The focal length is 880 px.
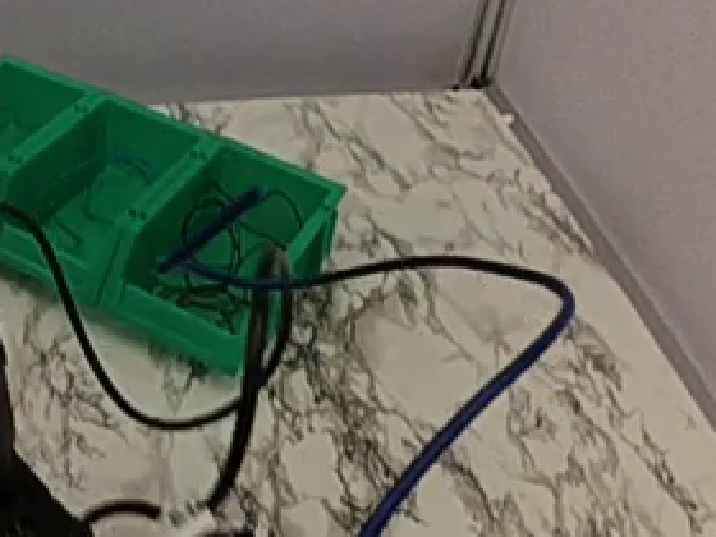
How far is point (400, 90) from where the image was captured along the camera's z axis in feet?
3.231

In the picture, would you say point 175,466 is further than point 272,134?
No

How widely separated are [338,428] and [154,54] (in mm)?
500

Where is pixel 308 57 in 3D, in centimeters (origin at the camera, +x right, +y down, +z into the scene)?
(-5.6, -24.3, 99.7)

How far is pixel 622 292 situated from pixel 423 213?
20.3cm

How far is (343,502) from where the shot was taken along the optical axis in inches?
23.31

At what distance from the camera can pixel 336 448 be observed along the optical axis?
0.623 meters

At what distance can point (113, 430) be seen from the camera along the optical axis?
1.961 ft

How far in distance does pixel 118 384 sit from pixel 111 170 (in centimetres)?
24.9

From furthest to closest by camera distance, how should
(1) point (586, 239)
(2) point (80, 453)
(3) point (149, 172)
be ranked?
(1) point (586, 239)
(3) point (149, 172)
(2) point (80, 453)

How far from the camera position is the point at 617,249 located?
0.847m

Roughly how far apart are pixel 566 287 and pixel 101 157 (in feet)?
1.435

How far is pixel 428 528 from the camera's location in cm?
58.8

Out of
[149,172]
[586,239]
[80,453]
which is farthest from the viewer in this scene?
[586,239]

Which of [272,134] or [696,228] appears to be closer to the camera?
[696,228]

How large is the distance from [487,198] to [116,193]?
1.172ft

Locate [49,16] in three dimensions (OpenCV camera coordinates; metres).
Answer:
(-0.318, -0.262, 0.852)

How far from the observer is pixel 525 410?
26.67 inches

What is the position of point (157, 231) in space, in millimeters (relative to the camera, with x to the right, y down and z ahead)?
(-155, -29, 670)

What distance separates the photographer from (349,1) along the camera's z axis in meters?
0.958

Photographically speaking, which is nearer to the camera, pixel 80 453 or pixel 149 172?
pixel 80 453

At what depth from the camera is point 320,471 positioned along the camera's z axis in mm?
606

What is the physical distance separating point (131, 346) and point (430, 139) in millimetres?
415
